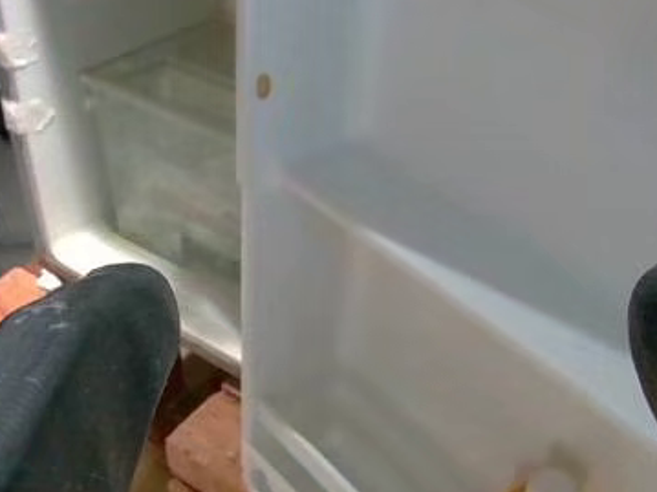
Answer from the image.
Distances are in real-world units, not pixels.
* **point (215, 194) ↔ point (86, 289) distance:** 79 cm
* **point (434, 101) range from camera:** 43 cm
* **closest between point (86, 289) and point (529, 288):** point (86, 289)
